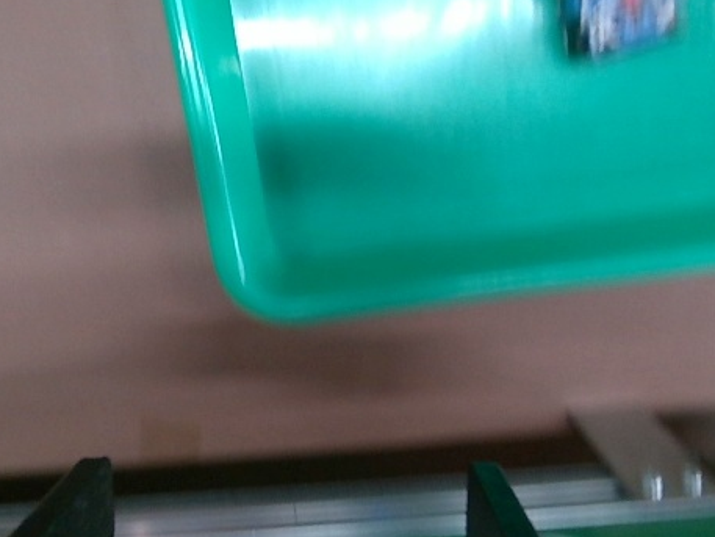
In this picture, how far from the camera is the spot at pixel 567,24, in centimetres? Reply in plain English.
Answer: Somewhere near 23.1 cm.
Quick one: depth of the spot at pixel 585,376, in centimetres? Reply in plain English.
Answer: It's 28.2 cm away.
For this image, is the camera closer to the spot at pixel 626,230 or not, when compared with the spot at pixel 182,468?
Answer: Yes
What's the range from the camera to the spot at pixel 313,182, in centimetres? Reply in plain English.
Answer: The spot at pixel 313,182 sits about 25.6 cm away.
